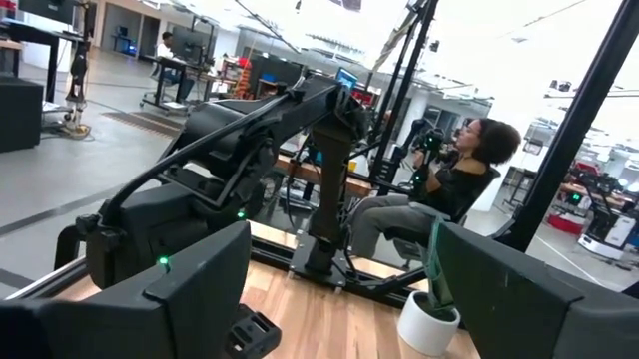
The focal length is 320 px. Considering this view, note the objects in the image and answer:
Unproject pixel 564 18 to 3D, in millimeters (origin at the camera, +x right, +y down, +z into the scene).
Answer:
(2925, -1971, 3844)

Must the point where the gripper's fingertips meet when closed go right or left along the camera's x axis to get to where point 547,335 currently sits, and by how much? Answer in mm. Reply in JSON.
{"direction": "right", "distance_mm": 34}

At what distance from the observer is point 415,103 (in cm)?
463.1

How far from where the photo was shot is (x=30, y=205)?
6.795 ft

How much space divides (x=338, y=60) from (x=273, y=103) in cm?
471.4

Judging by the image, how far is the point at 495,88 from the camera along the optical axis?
14.287 ft

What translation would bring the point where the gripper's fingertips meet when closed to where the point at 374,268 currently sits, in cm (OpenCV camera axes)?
(11.8, 19.0, 66.7)

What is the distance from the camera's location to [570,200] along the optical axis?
494.0 cm

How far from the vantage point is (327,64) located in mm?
4749

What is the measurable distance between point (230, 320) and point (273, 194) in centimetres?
251.3

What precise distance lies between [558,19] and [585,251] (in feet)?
10.422

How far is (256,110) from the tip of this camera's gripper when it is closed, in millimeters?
217

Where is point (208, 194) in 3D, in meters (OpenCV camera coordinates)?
(-0.094, 0.011, 0.267)

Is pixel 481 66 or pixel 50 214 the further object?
pixel 481 66

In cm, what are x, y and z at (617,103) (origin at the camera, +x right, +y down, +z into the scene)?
(366.2, -97.7, 395.5)

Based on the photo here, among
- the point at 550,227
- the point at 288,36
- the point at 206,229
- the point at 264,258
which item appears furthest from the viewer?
the point at 550,227

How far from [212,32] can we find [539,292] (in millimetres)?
5561

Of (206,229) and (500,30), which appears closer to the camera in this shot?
(206,229)

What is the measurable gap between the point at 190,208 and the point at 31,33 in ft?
13.849

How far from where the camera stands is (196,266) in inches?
2.86

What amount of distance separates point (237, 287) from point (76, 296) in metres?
0.521

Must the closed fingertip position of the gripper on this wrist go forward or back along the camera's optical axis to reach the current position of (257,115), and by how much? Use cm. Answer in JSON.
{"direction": "forward", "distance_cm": 17.9}

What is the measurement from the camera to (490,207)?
4.729 m

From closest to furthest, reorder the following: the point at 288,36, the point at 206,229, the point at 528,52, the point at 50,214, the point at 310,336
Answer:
1. the point at 206,229
2. the point at 310,336
3. the point at 50,214
4. the point at 528,52
5. the point at 288,36

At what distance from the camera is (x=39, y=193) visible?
7.284ft

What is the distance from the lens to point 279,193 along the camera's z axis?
2676 millimetres
